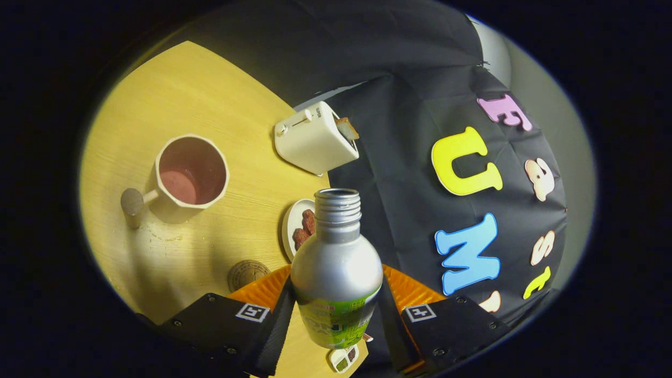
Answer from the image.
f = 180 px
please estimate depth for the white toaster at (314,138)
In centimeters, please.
Roughly 39 centimetres

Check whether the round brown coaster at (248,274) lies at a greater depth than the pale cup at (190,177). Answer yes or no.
Yes

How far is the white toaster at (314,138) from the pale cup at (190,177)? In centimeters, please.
Roughly 28 centimetres

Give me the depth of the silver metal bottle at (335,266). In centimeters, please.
Roughly 9 centimetres

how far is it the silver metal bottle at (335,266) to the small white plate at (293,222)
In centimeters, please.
Roughly 28 centimetres

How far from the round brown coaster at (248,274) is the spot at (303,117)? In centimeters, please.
Roughly 38 centimetres

